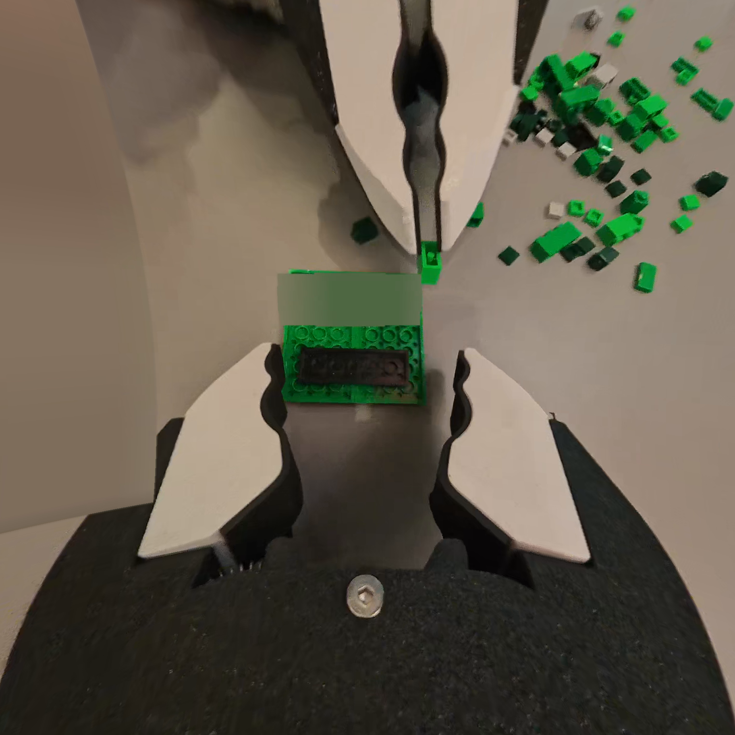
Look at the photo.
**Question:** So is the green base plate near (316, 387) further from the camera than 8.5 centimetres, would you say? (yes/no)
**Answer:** yes

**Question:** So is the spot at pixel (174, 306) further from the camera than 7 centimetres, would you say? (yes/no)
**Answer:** yes

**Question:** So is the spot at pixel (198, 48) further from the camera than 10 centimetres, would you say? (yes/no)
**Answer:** yes

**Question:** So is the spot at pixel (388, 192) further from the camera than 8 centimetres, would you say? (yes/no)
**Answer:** yes

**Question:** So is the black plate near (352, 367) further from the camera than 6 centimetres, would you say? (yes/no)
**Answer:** yes

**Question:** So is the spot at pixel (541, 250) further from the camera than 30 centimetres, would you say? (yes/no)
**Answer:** no

